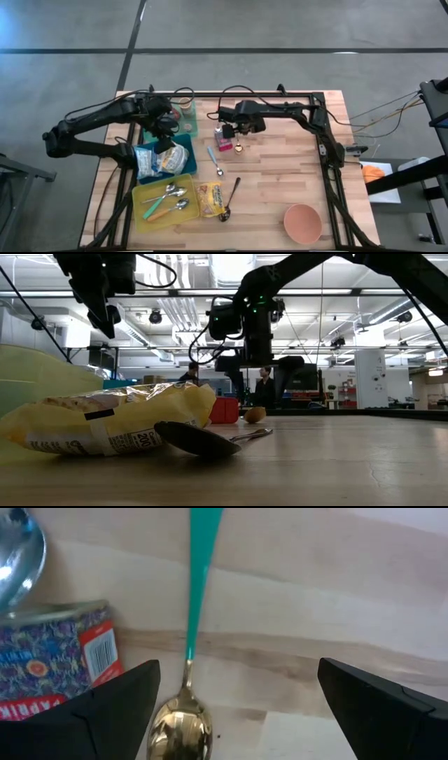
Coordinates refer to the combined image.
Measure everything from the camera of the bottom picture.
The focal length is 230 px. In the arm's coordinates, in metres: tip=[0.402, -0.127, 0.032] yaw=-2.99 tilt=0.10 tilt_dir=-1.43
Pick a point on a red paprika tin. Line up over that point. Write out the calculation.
Red paprika tin: pixel (53, 658)
Spot straight below the gripper: (239, 646)
Gap right in the image: about -0.083 m
Gap up in the image: about 0.010 m, ignoring height (the point only appears below the landing spot because of the viewpoint)
Image right, in the arm's axes = (cos(yaw), sin(yaw)) = (cos(-2.99), sin(-2.99)) = (-0.989, -0.151)
Image up, in the arm's axes = (-sin(yaw), cos(yaw)) = (0.151, -0.989)
Move = gap right * image right + gap up * image up = -0.083 * (-0.989, -0.151) + 0.010 * (0.151, -0.989) = (0.084, 0.003) m
New position = tip + move = (0.402, -0.127) + (0.084, 0.003) = (0.486, -0.124) m
Distance to move = sqrt(0.084^2 + 0.003^2) = 0.084 m
Already lined up (within 0.02 m)? 0.084 >= 0.02, so no
